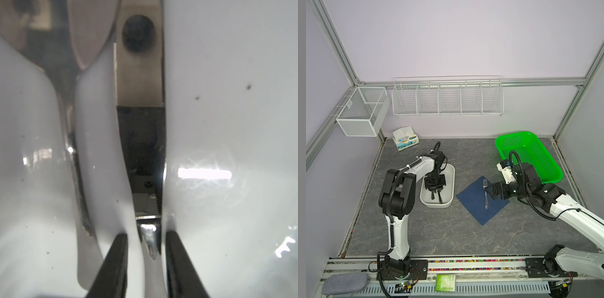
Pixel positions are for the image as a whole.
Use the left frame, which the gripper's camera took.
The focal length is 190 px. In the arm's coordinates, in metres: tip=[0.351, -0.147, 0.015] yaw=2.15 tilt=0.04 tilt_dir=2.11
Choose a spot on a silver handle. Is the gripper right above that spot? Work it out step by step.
Silver handle: at (151, 262)
Going straight down, the gripper lands at: (140, 243)
Gap right in the image ≈ 0.006 m
Gap up in the image ≈ -0.016 m
Image right, in the arm's axes = (cos(yaw), sin(yaw)) = (cos(2.15), sin(2.15)) = (-0.547, 0.837)
Image up, in the arm's axes = (-sin(yaw), cos(yaw)) = (-0.837, -0.547)
Move = gap right * image right + gap up * image up = 0.006 * (-0.547, 0.837) + (-0.016) * (-0.837, -0.547) = (0.010, 0.014) m
Goal = tip + move = (0.351, -0.147) + (0.010, 0.014) = (0.361, -0.133) m
Length of the move = sqrt(0.010^2 + 0.014^2) = 0.017 m
Lined up (within 0.02 m)? 0.017 < 0.02, so yes
